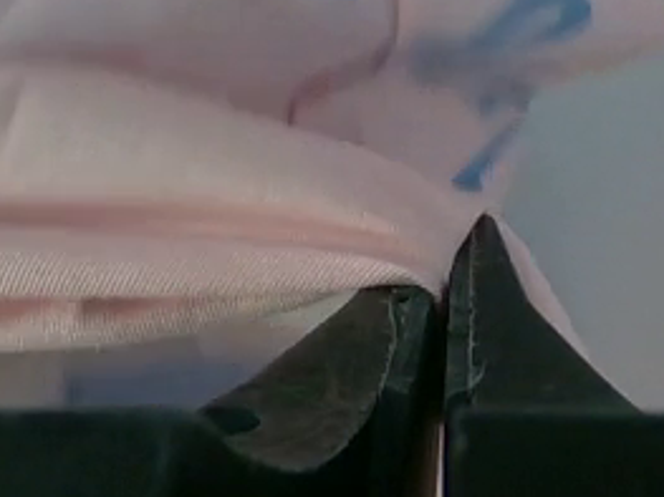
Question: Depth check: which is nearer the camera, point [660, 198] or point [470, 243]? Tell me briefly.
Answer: Point [470, 243] is nearer.

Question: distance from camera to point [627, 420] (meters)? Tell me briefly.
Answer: Depth: 0.035 m.

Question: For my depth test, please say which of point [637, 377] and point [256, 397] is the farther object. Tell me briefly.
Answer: That would be point [637, 377].

